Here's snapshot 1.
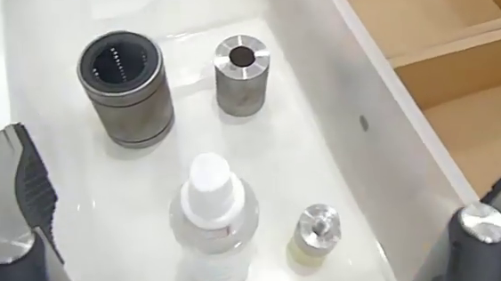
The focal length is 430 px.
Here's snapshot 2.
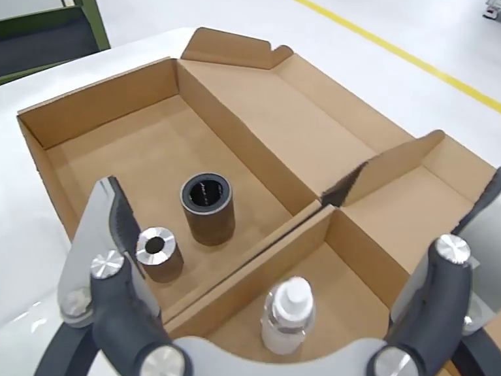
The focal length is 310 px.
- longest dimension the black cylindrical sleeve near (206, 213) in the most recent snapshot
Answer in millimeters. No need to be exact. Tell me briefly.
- Maybe 81 mm.
